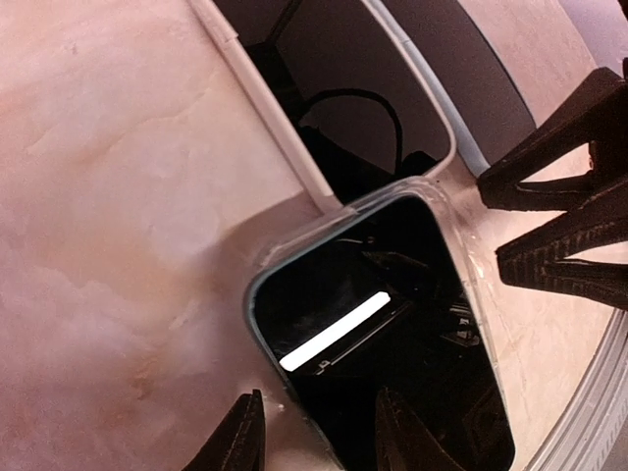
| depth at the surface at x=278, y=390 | 10.9 cm |
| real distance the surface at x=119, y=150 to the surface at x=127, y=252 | 3.4 cm |
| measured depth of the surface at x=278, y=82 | 11.5 cm |
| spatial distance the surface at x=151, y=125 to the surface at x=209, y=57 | 3.6 cm |
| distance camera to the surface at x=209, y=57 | 11.8 cm |
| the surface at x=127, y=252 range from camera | 9.8 cm |
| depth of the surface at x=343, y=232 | 10.4 cm |
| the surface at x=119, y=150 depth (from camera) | 10.1 cm |
